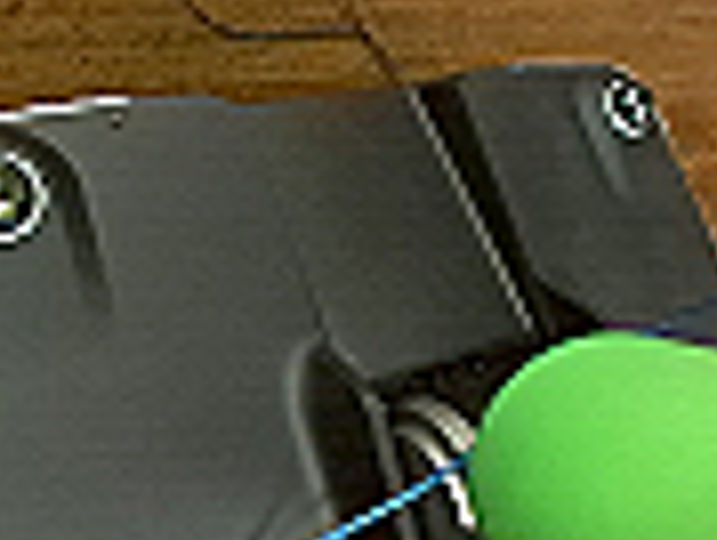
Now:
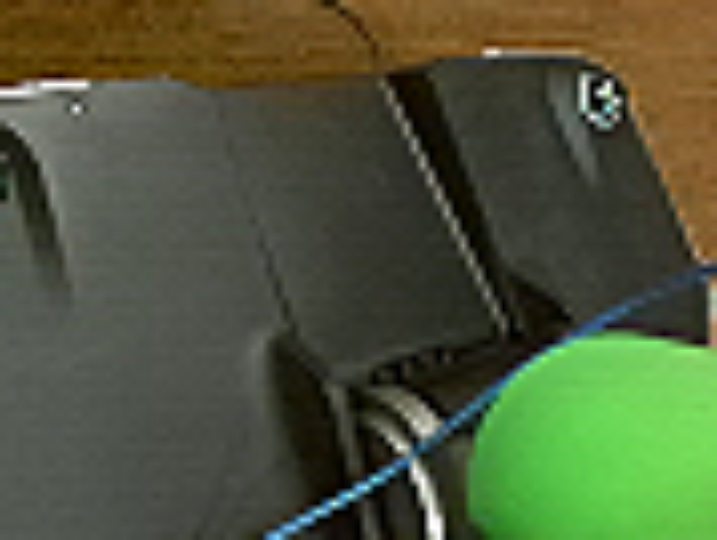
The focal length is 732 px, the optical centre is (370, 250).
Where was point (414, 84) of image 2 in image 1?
[446, 97]
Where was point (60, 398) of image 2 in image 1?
[102, 410]
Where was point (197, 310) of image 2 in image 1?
[234, 322]
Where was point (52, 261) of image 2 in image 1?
[93, 275]
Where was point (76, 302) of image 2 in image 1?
[117, 315]
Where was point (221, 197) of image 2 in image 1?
[257, 210]
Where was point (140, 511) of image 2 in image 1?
[182, 522]
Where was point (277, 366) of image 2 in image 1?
[314, 379]
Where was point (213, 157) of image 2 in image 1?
[248, 171]
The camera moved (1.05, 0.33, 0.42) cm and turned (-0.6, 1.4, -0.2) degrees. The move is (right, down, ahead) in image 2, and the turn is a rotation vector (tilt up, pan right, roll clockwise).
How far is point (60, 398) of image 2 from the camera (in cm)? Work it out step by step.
Match in image 1: (102, 410)
Lens distortion: small
Corrected for the turn = (102, 410) rotated by (0.6, -1.4, 0.2) degrees = (82, 402)
Parallax in x = 82 − 60 = 22 px
Pixels from centre = 82 − 370 = -288 px
Depth = (focal length × move right − pixels from centre × move ahead) ÷ parallax = (732 × 1.05 − (-288) × 0.42) ÷ 22 = (768.6 − (-120.96)) ÷ 22 = 889.56 ÷ 22 = 40.4 cm
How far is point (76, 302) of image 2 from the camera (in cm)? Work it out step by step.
Match in image 1: (117, 315)
Lens distortion: small
Corrected for the turn = (117, 315) rotated by (0.6, -1.4, 0.2) degrees = (97, 307)
Parallax in x = 97 − 76 = 21 px
Pixels from centre = 97 − 370 = -273 px
Depth = (focal length × move right − pixels from centre × move ahead) ÷ parallax = (732 × 1.05 − (-273) × 0.42) ÷ 21 = (768.6 − (-114.66)) ÷ 21 = 883.26 ÷ 21 = 42.1 cm
